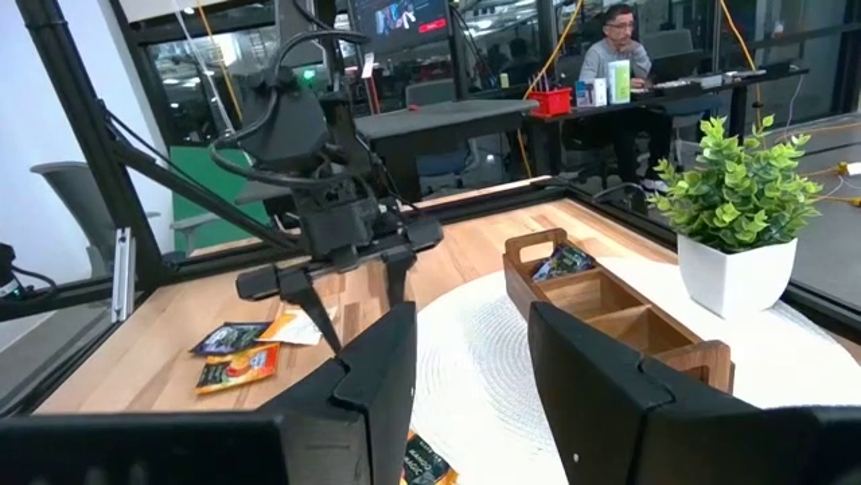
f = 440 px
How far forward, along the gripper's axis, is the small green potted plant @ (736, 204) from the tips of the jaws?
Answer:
245 millimeters ahead.
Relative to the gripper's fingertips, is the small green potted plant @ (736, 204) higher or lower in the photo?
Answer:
In the photo, the small green potted plant @ (736, 204) appears higher than the gripper's fingertips.
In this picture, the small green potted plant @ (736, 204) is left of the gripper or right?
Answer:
My answer: right.
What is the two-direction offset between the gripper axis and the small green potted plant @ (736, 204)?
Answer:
It's 228 millimeters right and 39 millimeters down in the gripper's frame.
